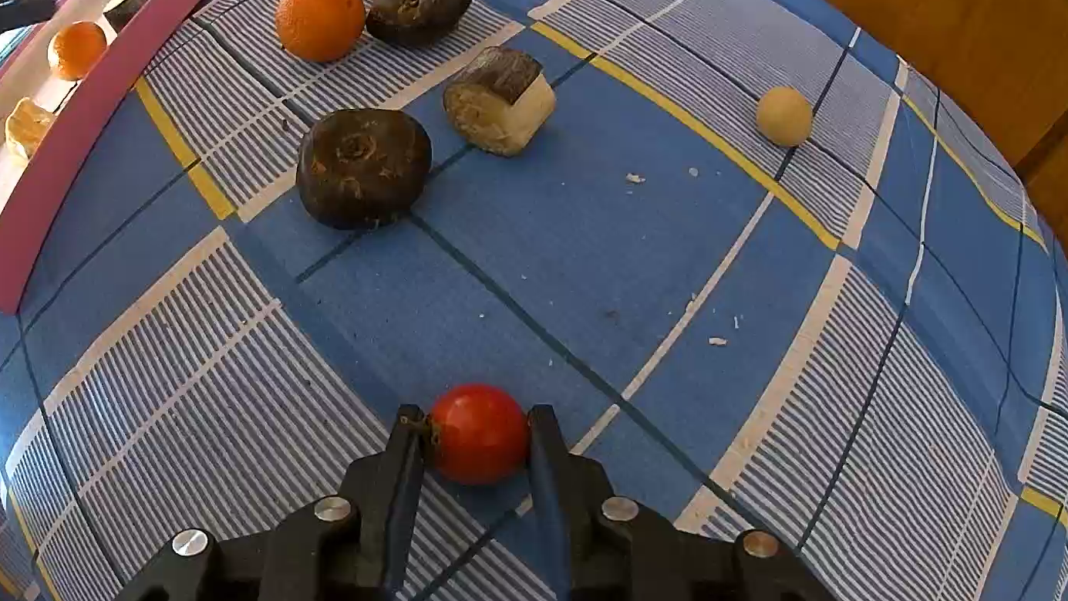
Input: A mislabeled point sits on the red tomato @ (482, 433) although it was supposed to mark the small tan ball @ (786, 116). Is the mistake an offset to the right or left?
Output: Left.
Input: A vertical partition drawn in the image halfway between the small tan ball @ (786, 116) and the dark round fruit @ (362, 169) splits the picture in two. Which part holds the small tan ball @ (786, 116): right or left?
Output: Right.
